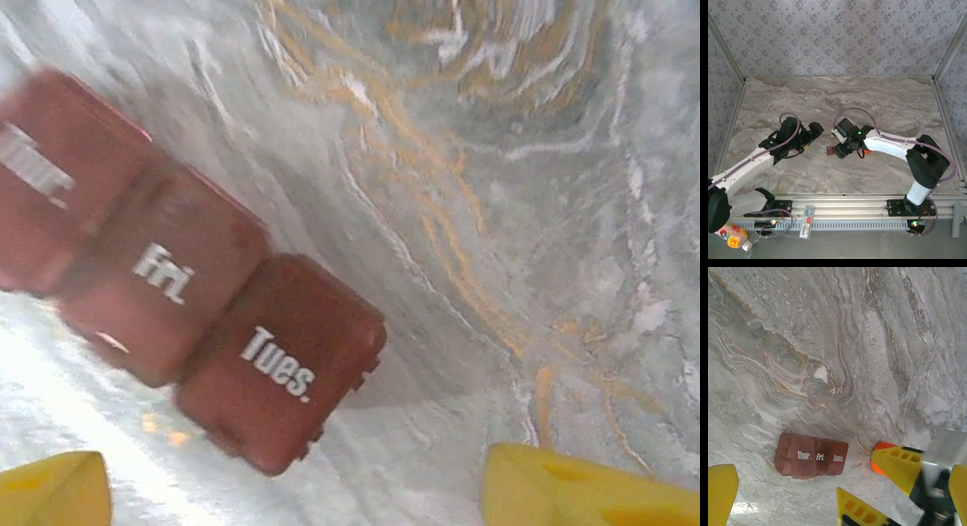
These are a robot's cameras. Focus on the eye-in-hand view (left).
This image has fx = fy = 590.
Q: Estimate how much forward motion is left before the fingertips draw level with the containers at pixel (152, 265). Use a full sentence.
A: The containers at pixel (152, 265) lies ahead of the gripper tips, along the gripper axis, by 33 mm.
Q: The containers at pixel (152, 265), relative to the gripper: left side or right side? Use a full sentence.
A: For alignment with the containers at pixel (152, 265), the direction of travel is left.
